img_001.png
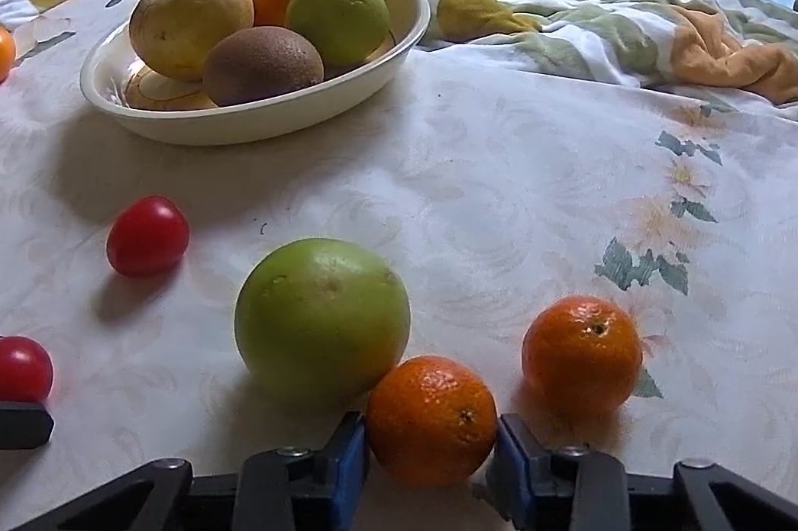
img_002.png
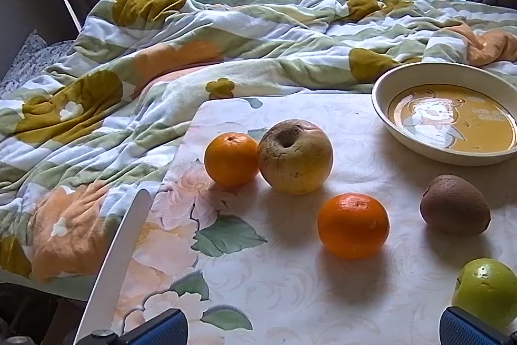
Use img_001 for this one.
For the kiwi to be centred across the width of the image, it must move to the right.
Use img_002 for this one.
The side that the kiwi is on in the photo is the right.
